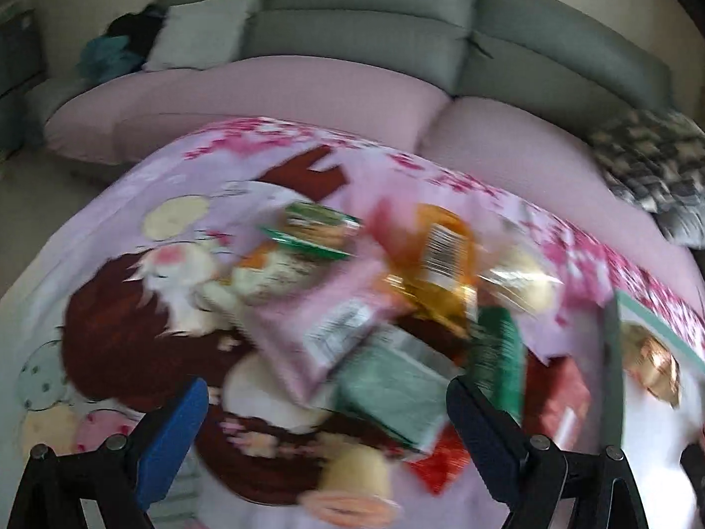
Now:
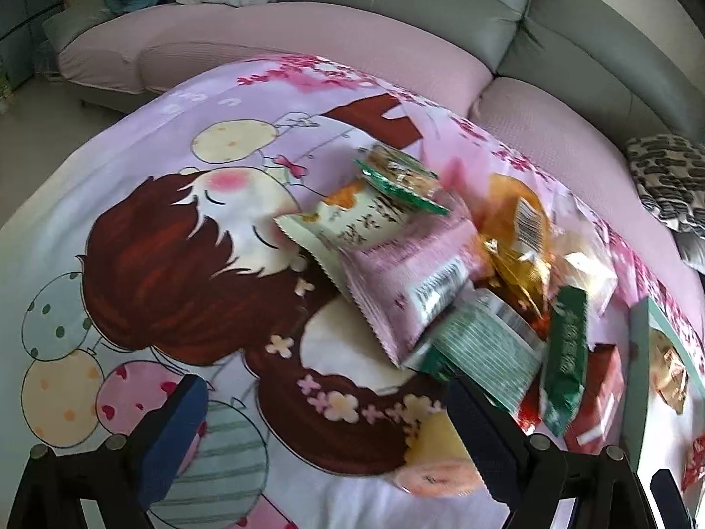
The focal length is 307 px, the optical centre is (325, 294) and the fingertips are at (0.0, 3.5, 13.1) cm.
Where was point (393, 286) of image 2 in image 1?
[288, 336]
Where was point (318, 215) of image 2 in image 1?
[232, 279]
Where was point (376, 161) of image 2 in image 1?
[284, 222]
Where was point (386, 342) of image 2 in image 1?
[292, 386]
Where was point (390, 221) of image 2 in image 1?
[303, 274]
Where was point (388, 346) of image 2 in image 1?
[294, 390]
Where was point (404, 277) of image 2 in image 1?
[296, 327]
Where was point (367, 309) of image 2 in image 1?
[274, 358]
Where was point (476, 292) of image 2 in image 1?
[382, 330]
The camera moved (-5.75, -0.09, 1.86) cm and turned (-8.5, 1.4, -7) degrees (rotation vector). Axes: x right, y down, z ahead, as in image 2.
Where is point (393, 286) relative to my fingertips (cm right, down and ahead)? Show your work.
Same point in image 1: (288, 336)
Lens distortion: small
Without the rotation = (288, 336) rotated by (8.5, -1.4, 7) degrees = (279, 285)
Disparity in x = 279 − 393 = -114 px
Pixels from centre = 279 − 325 = -46 px
Depth = (focal length × move right − pixels from centre × move ahead) ÷ disparity = (307 × (-5.75) − (-46) × 1.86) ÷ (-114) = (-1765.25 − (-85.56)) ÷ (-114) = -1679.69 ÷ (-114) = 14.7 cm
Right of the camera = (x − centre x) × depth ÷ focal length = (393 − 325) × 14.7 ÷ 307 = 3.3 cm
Down from the camera = (y − centre y) × depth ÷ focal length = (286 − 294) × 14.7 ÷ 307 = -0.4 cm
Offset = (right, down, depth) − fingertips = (3.3, -0.4, 14.7) − (0.0, 3.5, 13.1) = (3.3, -3.9, 1.6) cm
Between the fingers? no
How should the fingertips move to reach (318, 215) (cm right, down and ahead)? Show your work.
Same point in image 1: (232, 279)
Lens distortion: small
Without the rotation = (232, 279) rotated by (8.5, -1.4, 7) degrees = (227, 220)
Disparity in x = 227 − 318 = -91 px
Pixels from centre = 227 − 325 = -98 px
Depth = (focal length × move right − pixels from centre × move ahead) ÷ disparity = (307 × (-5.75) − (-98) × 1.86) ÷ (-91) = (-1765.25 − (-182.28)) ÷ (-91) = -1582.97 ÷ (-91) = 17.4 cm
Right of the camera = (x − centre x) × depth ÷ focal length = (318 − 325) × 17.4 ÷ 307 = -0.4 cm
Down from the camera = (y − centre y) × depth ÷ focal length = (215 − 294) × 17.4 ÷ 307 = -4.5 cm
Offset = (right, down, depth) − fingertips = (-0.4, -4.5, 17.4) − (0.0, 3.5, 13.1) = (-0.4, -8.0, 4.3) cm
Between the fingers? no
